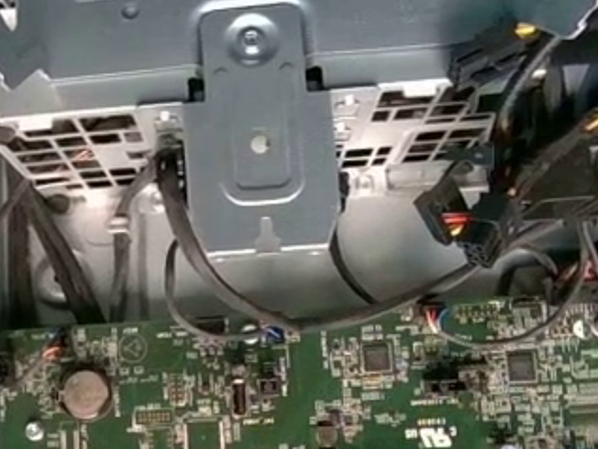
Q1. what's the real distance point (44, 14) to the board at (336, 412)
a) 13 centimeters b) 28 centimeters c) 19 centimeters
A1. c

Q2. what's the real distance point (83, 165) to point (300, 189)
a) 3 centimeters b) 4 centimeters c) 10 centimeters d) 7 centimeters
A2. c

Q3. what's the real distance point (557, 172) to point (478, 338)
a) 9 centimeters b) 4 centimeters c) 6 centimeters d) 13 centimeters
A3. a

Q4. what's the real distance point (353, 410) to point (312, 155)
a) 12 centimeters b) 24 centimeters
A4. a

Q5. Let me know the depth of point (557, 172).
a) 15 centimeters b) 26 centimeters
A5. b

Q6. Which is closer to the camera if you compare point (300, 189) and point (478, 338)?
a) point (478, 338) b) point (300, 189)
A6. b

